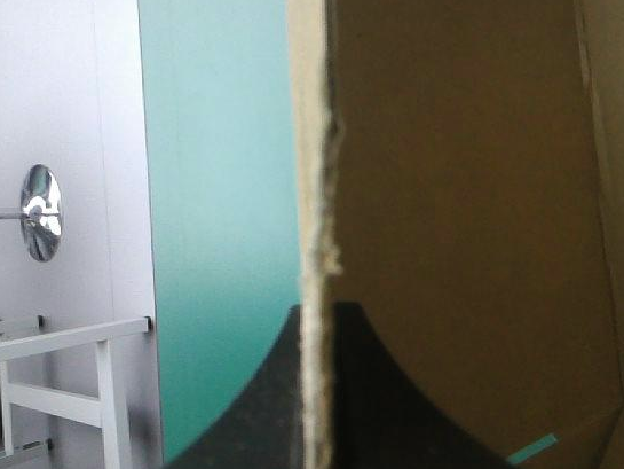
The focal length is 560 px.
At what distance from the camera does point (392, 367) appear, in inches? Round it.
4 inches.
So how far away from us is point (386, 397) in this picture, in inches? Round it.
3 inches.
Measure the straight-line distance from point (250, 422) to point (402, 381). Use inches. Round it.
1 inch.
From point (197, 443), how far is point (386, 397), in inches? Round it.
1 inch.
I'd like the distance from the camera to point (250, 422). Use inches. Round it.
3 inches.
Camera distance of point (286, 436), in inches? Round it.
3 inches.
